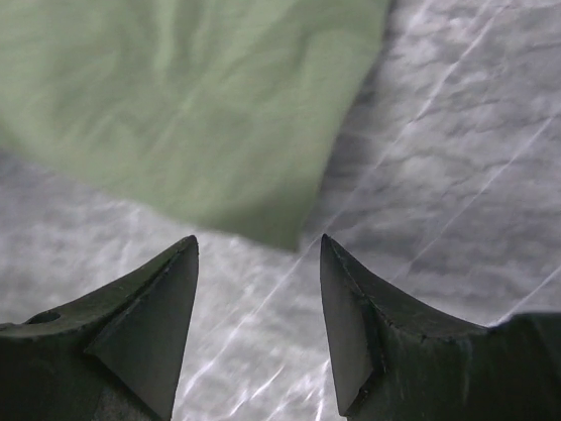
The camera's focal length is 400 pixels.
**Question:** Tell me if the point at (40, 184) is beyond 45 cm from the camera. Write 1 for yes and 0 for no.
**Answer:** 0

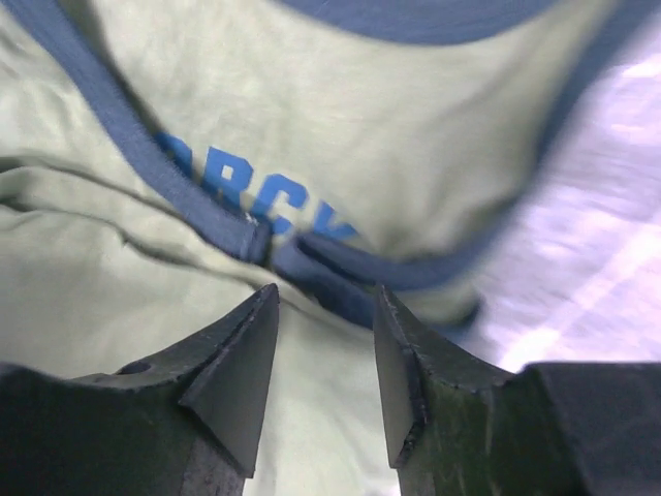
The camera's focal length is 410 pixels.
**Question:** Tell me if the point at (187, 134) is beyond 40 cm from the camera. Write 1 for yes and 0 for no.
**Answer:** 0

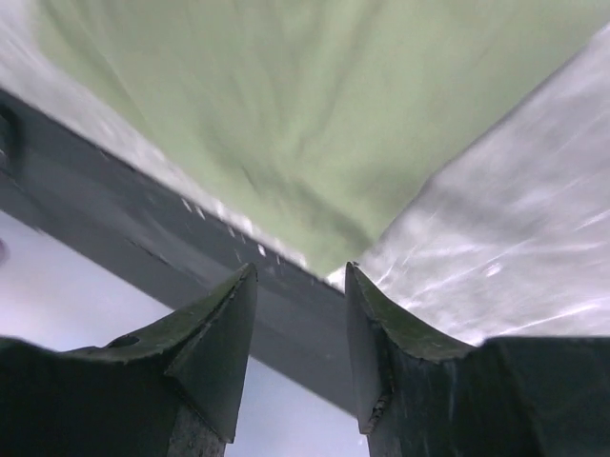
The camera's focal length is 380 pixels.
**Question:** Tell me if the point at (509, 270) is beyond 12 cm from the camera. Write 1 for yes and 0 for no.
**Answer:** 1

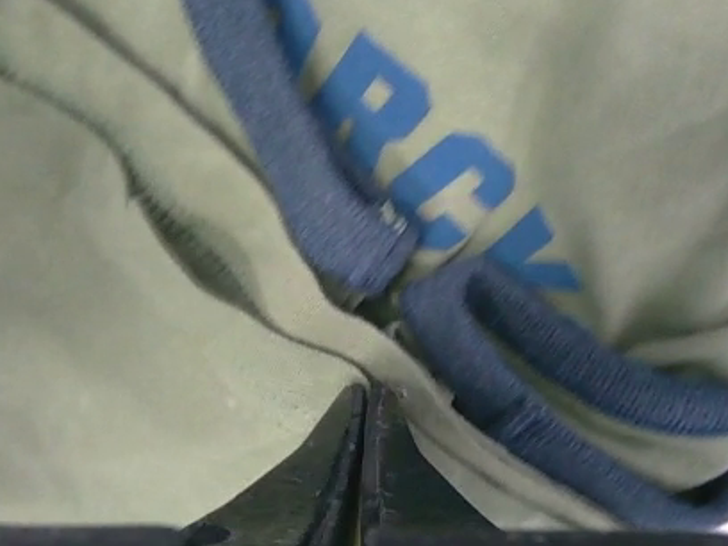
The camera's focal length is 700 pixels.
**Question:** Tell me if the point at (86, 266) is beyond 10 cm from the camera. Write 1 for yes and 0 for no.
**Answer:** 1

